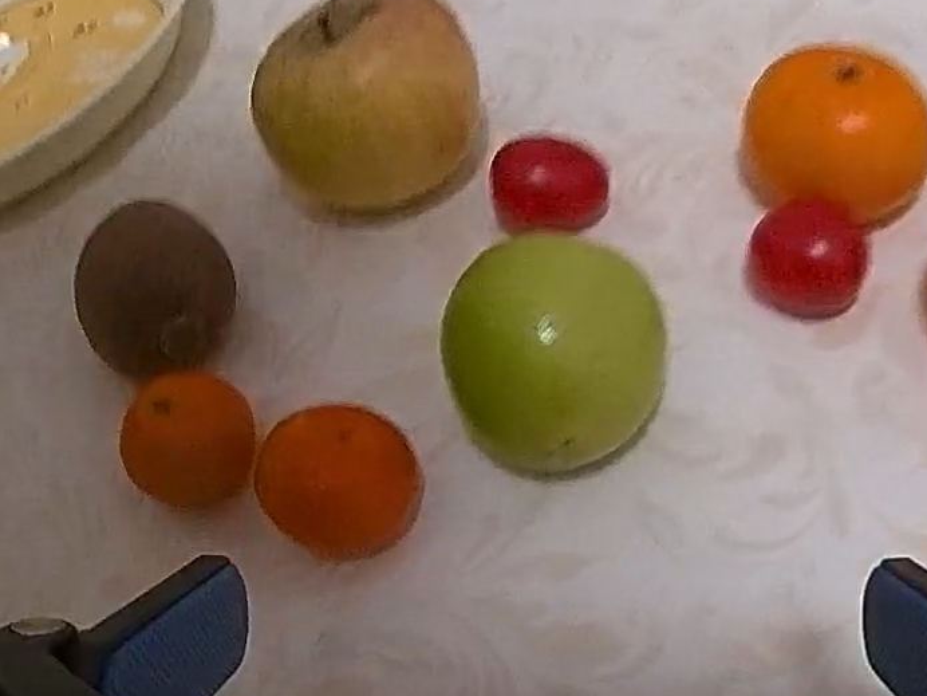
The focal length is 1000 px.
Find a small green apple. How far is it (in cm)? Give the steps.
Pixel: (552, 338)
Opposite edges: (518, 237), (593, 463)
Apparent size = √((593 − 518)² + (463 − 237)²) = 238 px
True size ≈ 5.6 cm
Distance from the camera = focal length × true size / apparent size = 1000 × 5.6 / 238 = 23.5 cm
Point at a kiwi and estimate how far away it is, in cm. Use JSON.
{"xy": [150, 278], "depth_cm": 27.1}
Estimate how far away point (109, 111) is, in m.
0.346
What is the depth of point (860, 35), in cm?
35.2
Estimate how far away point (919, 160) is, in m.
0.271
